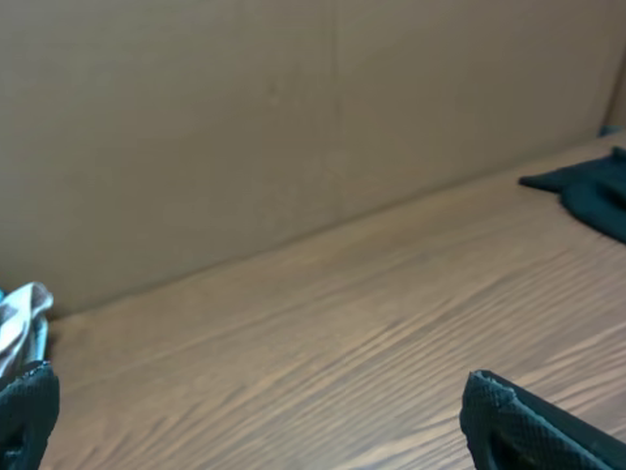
the beige garment at [8, 344] distance (gripper tips): 388 mm.
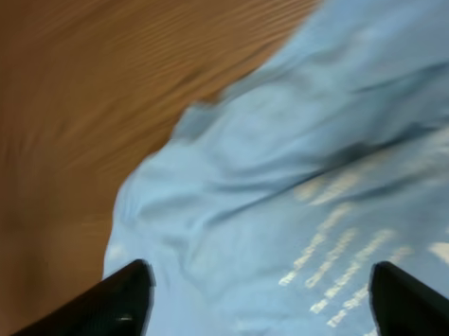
the blue cloth at [375, 154] distance (gripper tips): 180 mm.
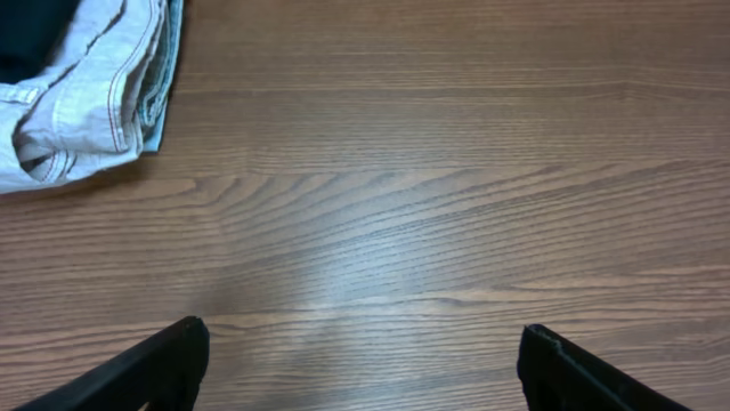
the black garment at [34, 18] distance (gripper tips): 309 mm.
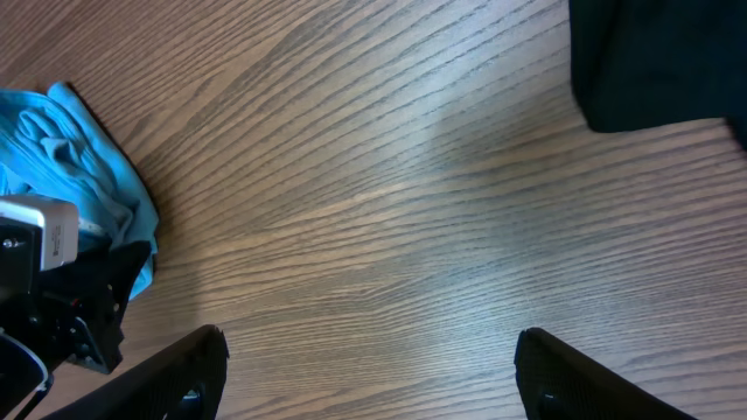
the blue cloth at [63, 162] distance (gripper tips): 344 mm.
